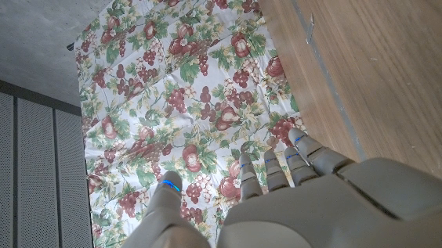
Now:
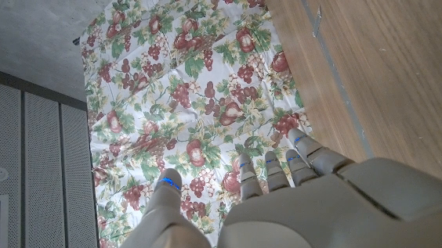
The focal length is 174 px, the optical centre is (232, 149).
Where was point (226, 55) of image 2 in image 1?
[222, 60]
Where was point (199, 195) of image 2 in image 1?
[195, 201]
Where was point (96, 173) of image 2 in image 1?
[91, 180]
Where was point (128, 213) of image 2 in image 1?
[123, 221]
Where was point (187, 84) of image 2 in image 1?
[183, 89]
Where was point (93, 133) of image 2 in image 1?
[88, 139]
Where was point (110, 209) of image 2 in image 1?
[105, 216]
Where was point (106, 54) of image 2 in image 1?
[101, 59]
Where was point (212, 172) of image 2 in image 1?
[209, 177]
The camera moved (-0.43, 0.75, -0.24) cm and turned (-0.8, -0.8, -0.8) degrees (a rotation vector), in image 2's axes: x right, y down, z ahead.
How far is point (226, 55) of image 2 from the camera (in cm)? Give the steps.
Match in image 1: (222, 60)
Lens distortion: small, but non-square pixels can throw off triangulation
Depth ≈ 62.8 cm
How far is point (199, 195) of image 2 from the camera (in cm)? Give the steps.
Match in image 1: (195, 201)
Lens distortion: small
With the camera's turn undone = (195, 201) rotated by (0.8, 0.8, 0.8) degrees = (197, 198)
Disparity in y = 198 - 195 = 3 px, too small to triangulate
Depth ≈ 59.7 cm
